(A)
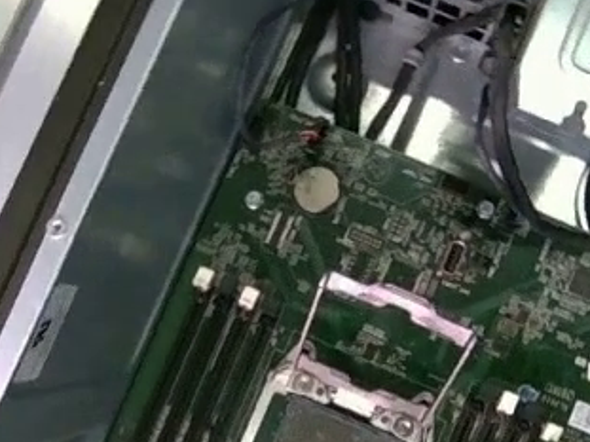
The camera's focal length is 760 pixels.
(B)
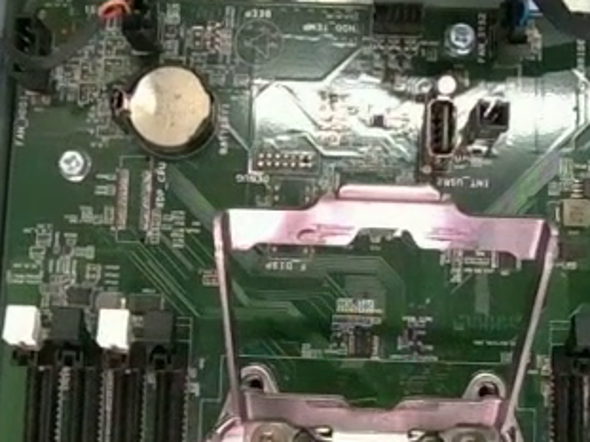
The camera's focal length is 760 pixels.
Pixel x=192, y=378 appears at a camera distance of 179 mm.
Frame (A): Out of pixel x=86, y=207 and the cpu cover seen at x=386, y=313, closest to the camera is pixel x=86, y=207.
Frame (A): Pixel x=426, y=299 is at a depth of 321 mm.
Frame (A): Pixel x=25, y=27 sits 374 mm from the camera.
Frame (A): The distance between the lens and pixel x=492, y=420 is 306 mm.
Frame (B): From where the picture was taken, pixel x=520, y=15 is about 171 mm away.
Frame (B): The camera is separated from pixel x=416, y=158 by 186 mm.
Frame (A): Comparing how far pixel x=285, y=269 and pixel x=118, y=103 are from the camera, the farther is pixel x=285, y=269.
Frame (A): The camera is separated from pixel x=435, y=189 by 329 mm.
